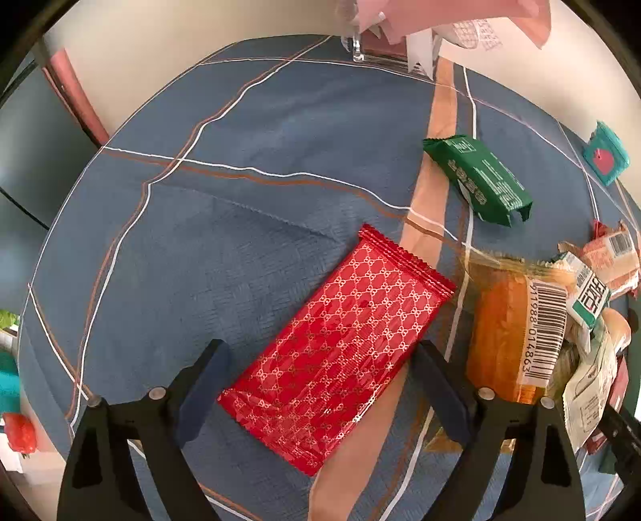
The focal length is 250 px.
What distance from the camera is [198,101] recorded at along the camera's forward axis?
206mm

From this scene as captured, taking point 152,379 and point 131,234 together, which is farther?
point 131,234

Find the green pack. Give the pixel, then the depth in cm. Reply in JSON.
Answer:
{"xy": [481, 184], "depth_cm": 12.1}

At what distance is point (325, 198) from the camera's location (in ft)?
0.465

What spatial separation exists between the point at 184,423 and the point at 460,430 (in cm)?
9.2

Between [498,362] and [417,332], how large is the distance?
0.136 feet

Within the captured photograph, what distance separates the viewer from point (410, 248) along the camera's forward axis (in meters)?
0.129

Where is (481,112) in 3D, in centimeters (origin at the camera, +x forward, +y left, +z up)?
(18.0, -17.7, 17.7)

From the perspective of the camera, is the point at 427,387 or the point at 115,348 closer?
the point at 427,387

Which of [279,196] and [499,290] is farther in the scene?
[279,196]

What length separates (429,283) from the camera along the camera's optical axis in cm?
11.3

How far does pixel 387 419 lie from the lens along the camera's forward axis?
0.332 feet

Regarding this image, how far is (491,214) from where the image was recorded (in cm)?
12.5

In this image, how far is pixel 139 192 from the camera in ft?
0.518

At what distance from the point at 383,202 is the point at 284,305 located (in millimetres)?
83

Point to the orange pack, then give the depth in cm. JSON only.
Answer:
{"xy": [517, 337], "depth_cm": 7.0}

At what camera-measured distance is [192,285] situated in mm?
127

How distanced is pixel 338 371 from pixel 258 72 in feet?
1.074

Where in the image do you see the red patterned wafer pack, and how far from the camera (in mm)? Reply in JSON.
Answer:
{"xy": [341, 349], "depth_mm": 106}

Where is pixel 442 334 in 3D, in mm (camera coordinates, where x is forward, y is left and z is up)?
(114, -64, -31)
